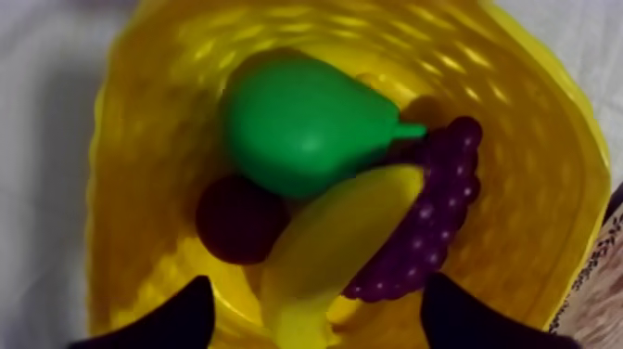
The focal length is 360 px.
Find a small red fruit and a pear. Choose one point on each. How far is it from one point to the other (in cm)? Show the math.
Small red fruit: at (237, 218), depth ≈ 18.3 cm
Pear: at (301, 125), depth ≈ 15.4 cm
Gap across the image ≈ 5.5 cm
Depth gap = 18.3 - 15.4 = 2.9 cm
Total distance = √(gap across the image² + depth gap²) = √(5.5² + 2.9²) = 6.2 cm
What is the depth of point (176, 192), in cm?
17.1
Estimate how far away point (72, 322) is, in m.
0.271
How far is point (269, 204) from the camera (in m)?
0.188
